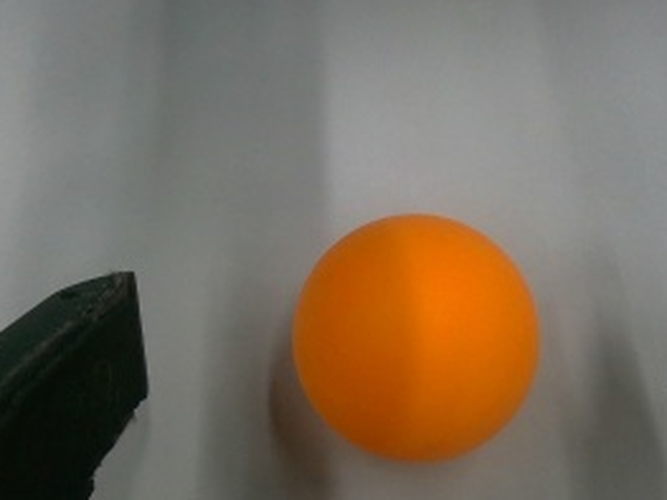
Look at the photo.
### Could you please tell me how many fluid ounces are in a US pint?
16 US fluid ounces

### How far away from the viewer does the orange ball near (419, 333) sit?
approx. 7.7 cm

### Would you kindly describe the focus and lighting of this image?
The image is slightly soft and grainy, with dim, diffuse lighting and blurry shadows.

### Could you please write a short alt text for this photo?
A smooth orange ball rests on a pale grey surface, with a dark gripper finger at the lower left.

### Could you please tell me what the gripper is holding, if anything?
The gripper doesn't appear to be holding anything, as there is a clear gap beside its visible finger.

